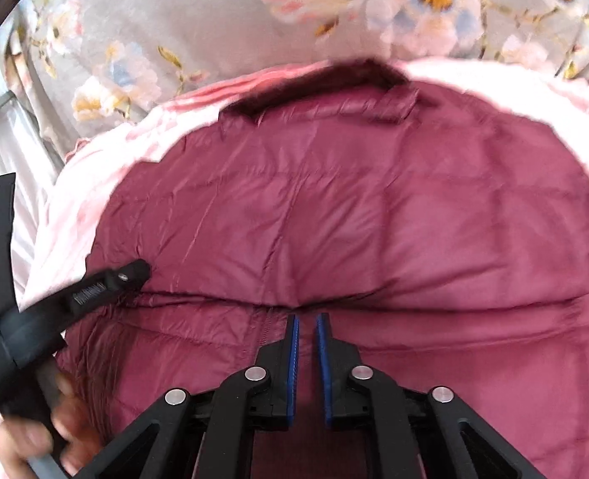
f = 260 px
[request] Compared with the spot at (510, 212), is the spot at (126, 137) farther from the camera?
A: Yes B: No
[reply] A: Yes
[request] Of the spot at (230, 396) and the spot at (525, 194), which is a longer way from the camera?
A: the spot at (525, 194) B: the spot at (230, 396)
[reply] A: the spot at (525, 194)
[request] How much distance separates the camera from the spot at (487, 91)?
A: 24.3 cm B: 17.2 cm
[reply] A: 24.3 cm
